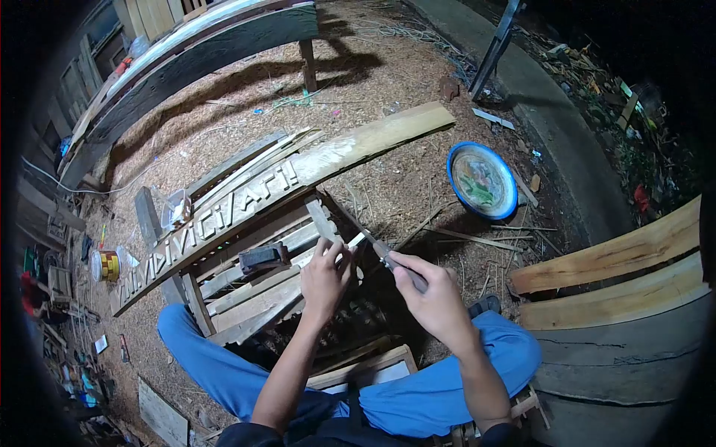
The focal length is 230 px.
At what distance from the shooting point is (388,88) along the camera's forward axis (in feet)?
3.617

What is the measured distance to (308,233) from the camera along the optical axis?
0.470 meters

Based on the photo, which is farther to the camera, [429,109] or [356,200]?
[356,200]

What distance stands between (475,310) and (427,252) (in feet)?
0.934

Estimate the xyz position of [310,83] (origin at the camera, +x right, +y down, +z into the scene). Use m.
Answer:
(-0.289, -0.758, 0.984)

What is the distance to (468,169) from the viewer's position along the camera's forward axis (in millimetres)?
958

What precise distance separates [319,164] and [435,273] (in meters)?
0.310

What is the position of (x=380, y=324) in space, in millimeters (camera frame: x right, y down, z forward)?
(50, 344, 787)

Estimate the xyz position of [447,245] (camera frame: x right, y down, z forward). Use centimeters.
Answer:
(31.9, 6.2, 86.7)

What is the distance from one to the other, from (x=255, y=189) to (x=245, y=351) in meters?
0.580

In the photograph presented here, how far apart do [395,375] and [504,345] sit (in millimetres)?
316

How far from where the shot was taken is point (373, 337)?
775 mm

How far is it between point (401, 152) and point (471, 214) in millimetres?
407

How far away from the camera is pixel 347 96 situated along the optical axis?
107.2 centimetres

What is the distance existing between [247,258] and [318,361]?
44.3 cm

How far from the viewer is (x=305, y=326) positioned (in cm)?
35.6

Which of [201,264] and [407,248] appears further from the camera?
[407,248]

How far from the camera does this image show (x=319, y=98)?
1.048m

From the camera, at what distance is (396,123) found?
1.539 feet

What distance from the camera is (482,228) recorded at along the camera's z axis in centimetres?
89.0

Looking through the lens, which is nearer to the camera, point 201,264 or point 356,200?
point 201,264
